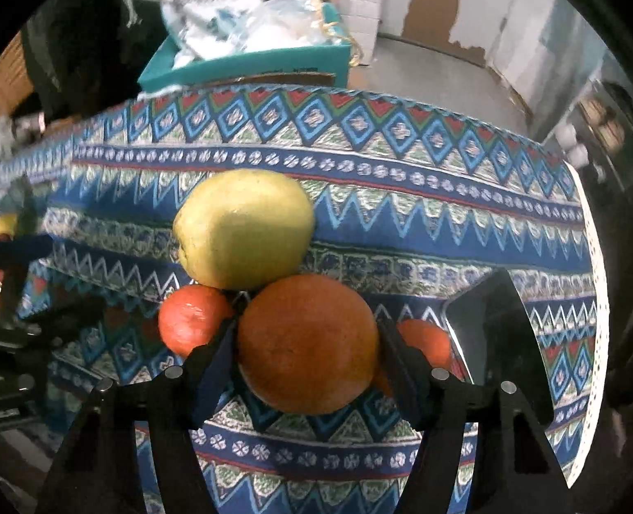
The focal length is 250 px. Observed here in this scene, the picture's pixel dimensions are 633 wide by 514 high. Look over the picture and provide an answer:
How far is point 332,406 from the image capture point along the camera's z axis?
9.1cm

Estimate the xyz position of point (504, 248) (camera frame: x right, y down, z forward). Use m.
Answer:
(0.159, -0.007, 0.171)

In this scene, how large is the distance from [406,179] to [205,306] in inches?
6.59

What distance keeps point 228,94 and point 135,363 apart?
239 mm

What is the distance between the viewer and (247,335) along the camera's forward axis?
10.0 centimetres

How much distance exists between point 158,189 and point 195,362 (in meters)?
0.16

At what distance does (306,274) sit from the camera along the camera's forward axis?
11.6 centimetres

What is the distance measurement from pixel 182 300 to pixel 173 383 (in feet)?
0.20

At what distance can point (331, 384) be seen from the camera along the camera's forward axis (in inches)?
3.45

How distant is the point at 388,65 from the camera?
2.803 feet

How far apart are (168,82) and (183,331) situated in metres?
0.40

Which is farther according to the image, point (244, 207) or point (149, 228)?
point (149, 228)

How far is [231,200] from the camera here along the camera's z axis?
11.2 centimetres

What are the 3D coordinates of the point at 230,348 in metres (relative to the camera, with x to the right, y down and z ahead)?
(-0.037, 0.039, 0.100)

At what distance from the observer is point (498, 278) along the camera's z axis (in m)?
0.16

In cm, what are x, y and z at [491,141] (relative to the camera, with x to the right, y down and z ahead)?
(17.2, -11.3, 18.5)

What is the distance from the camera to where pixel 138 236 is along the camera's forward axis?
0.16 m

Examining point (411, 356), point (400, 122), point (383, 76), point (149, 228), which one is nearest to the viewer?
point (411, 356)

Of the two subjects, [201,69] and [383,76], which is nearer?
[201,69]

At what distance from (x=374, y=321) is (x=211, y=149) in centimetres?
18.2

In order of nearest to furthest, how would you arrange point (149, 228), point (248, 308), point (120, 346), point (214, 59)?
point (248, 308) → point (120, 346) → point (149, 228) → point (214, 59)

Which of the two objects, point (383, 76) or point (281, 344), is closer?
point (281, 344)

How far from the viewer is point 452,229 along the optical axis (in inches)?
6.94
